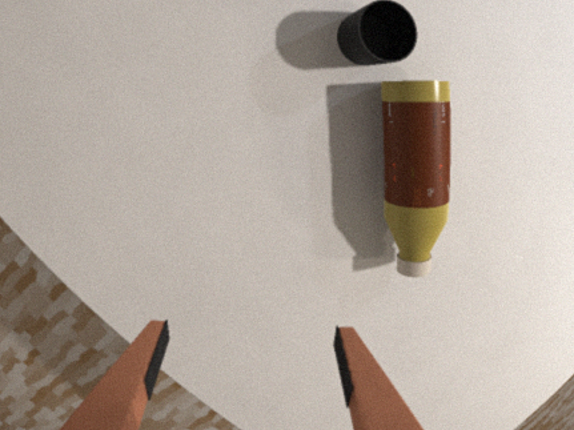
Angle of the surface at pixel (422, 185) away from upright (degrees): 70
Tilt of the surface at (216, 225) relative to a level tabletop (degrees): 0
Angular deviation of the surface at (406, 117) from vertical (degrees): 45
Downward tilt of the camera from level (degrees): 70
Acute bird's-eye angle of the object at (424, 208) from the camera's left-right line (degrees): 86
